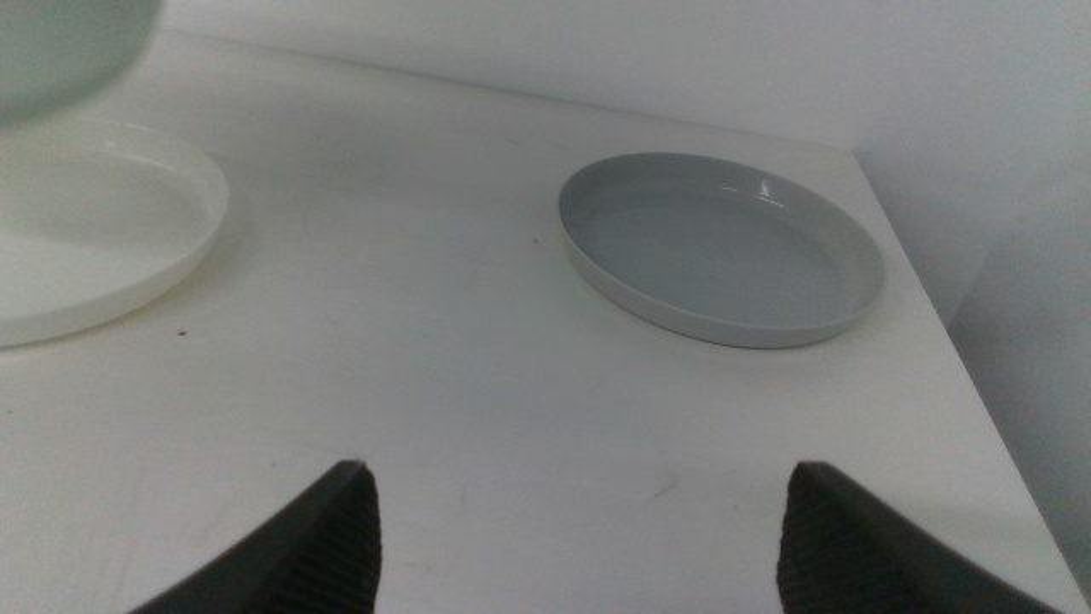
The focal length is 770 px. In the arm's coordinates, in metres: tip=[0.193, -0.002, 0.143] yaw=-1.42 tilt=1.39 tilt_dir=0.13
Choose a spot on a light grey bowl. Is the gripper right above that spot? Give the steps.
Light grey bowl: at (725, 248)
Where the gripper would land: below the picture
Error right in the picture ≈ 0.111 m
Error up in the picture ≈ 0.322 m
Picture right, in the arm's axes = (cos(yaw), sin(yaw)) = (cos(-1.42), sin(-1.42)) = (0.150, -0.989)
Picture up, in the arm's axes = (-sin(yaw), cos(yaw)) = (0.989, 0.150)
Move = error right × picture right + error up × picture up = 0.111 × (0.150, -0.989) + 0.322 × (0.989, 0.150) = (0.335, -0.061) m
New position = tip + move = (0.193, -0.002) + (0.335, -0.061) = (0.528, -0.063) m
Length of the move = √(0.335² + (-0.061)²) = 0.341 m
Lined up (within 0.02 m)? 0.341 ≥ 0.02, so no
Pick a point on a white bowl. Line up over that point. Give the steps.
White bowl: at (86, 231)
Where the gripper would land: below the picture
Error right in the picture ≈ -0.222 m
Error up in the picture ≈ 0.257 m
Picture right, in the arm's axes = (cos(yaw), sin(yaw)) = (cos(-1.42), sin(-1.42)) = (0.150, -0.989)
Picture up, in the arm's axes = (-sin(yaw), cos(yaw)) = (0.989, 0.150)
Move = error right × picture right + error up × picture up = -0.222 × (0.150, -0.989) + 0.257 × (0.989, 0.150) = (0.221, 0.258) m
New position = tip + move = (0.193, -0.002) + (0.221, 0.258) = (0.414, 0.256) m
Length of the move = √(0.221² + 0.258²) = 0.340 m
Lined up to begin with (within 0.02 m)? 0.340 ≥ 0.02, so no
